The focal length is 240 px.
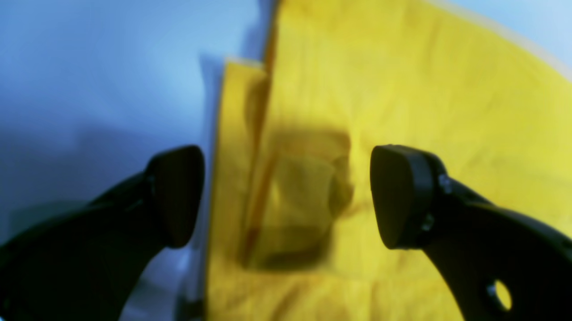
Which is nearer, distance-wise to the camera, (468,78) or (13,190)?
(13,190)

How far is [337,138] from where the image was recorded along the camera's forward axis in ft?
0.467

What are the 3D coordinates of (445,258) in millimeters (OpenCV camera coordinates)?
(45, 28, 71)

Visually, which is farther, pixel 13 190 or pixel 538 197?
pixel 538 197

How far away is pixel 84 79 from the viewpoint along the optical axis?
0.121 meters

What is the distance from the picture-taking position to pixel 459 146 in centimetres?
16.1

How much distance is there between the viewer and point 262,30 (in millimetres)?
137

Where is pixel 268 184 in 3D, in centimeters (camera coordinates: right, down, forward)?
(-1.2, 1.2, 13.3)

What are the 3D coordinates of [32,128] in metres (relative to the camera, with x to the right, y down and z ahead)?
(-0.126, -0.017, 0.116)

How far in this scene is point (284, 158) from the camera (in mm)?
135

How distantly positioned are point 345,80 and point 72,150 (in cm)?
15.1

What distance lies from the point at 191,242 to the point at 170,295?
29 mm

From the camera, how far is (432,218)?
7.2 cm

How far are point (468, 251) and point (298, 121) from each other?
9.8 cm

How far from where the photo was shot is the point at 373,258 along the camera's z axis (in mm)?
143

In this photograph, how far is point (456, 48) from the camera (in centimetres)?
16.2

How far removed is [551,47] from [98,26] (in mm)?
300

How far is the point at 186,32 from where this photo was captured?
0.428 ft

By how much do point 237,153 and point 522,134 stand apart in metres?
0.196

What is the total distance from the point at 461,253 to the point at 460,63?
151 millimetres
